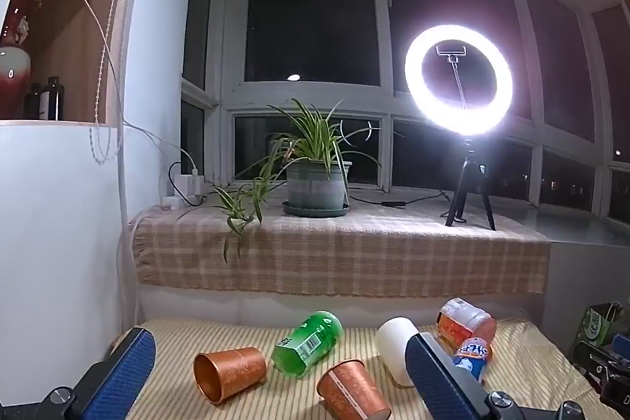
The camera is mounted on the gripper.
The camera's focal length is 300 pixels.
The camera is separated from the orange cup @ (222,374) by 13.9 inches.
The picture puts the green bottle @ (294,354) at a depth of 16.2 inches.
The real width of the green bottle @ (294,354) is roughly 2.3 inches.
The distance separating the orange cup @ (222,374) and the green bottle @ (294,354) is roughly 4.3 inches.
